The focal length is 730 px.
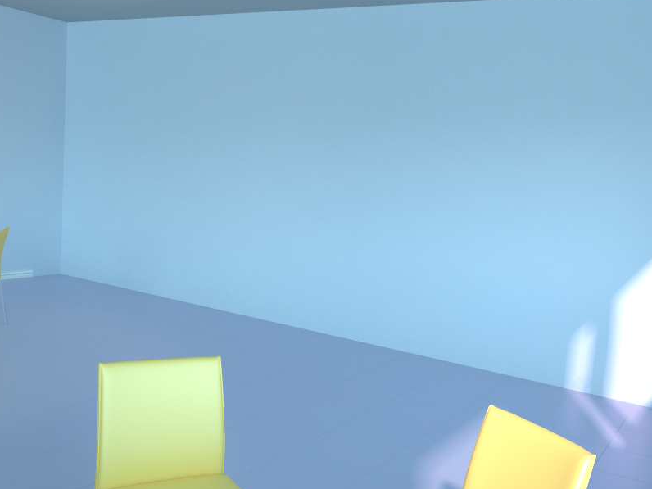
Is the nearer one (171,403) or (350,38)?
(171,403)

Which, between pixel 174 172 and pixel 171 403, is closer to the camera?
pixel 171 403

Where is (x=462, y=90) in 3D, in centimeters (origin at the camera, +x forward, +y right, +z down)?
(505, 95, -107)

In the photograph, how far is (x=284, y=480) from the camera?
116 inches

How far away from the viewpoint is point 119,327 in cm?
537

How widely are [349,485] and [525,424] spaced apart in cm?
137

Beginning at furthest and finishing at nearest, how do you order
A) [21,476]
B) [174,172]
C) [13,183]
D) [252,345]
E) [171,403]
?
1. [13,183]
2. [174,172]
3. [252,345]
4. [21,476]
5. [171,403]

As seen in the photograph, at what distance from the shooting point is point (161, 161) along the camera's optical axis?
659cm

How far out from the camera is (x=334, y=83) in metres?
5.60

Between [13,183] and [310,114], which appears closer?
[310,114]

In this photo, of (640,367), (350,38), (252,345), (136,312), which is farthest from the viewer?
(136,312)

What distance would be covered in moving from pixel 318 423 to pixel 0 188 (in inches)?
182

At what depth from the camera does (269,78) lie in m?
5.92

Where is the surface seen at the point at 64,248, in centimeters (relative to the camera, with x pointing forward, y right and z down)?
(746, -266, 4)

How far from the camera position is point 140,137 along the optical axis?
22.1 feet

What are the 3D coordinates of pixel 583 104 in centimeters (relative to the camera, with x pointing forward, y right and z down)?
(462, 164, -89)

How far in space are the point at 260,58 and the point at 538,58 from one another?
7.51 ft

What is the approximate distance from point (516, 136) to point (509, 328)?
1280 mm

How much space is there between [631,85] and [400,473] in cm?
288

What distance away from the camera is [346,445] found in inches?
132

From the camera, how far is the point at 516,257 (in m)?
4.75

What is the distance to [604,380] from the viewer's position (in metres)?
4.43

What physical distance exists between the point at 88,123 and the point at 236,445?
15.8 feet
